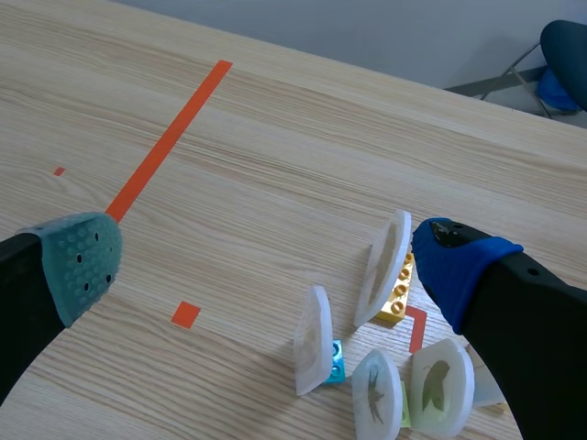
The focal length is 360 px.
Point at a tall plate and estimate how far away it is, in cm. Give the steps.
Position in the image: (388, 256)
Opposite edges: (361, 325), (402, 210)
Apparent size = sqrt((402 - 361)^2 + (325 - 210)^2) = 122 px
Real size: about 10.1 cm
Distance = focal length * real size / apparent size = 360 * 10.1 / 122 = 29.8 cm
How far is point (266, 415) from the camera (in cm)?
28.5
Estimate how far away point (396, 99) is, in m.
0.476
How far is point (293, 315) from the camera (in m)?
0.326
